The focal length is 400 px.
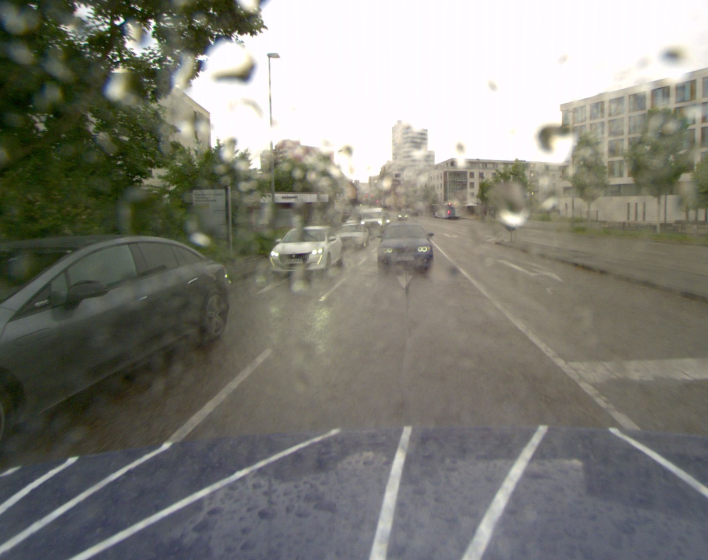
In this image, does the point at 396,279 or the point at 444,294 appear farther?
the point at 396,279

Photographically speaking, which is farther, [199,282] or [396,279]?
[396,279]

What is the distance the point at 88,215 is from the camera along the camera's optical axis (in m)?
9.14

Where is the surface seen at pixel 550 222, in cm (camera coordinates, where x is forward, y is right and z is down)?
(3394, 1794, -510)

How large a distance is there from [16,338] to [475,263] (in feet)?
38.9

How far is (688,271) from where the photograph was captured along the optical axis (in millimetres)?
9442

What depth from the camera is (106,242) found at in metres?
10.3

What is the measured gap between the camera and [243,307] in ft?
29.2

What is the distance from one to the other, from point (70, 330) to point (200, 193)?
39.1 ft

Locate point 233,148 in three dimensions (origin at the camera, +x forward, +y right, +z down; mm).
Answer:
(17539, -5038, -5711)

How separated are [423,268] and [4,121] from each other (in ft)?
34.7

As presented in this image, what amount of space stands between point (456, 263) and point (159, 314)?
10.4 meters

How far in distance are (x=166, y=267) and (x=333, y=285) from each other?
18.8 feet

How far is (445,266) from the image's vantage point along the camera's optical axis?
12.8 metres

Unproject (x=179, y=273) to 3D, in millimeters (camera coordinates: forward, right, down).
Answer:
(5438, -2125, -127)

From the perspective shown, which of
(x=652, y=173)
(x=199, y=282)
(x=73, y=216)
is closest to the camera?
(x=199, y=282)

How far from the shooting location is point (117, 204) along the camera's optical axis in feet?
33.9

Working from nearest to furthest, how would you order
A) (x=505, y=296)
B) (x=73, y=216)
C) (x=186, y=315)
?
(x=186, y=315) < (x=505, y=296) < (x=73, y=216)

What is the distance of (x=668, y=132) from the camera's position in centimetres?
2036

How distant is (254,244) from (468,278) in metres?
8.89

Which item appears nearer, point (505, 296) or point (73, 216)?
point (505, 296)

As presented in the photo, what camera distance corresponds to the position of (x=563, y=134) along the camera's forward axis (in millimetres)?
64113

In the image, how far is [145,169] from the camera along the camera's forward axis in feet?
37.3
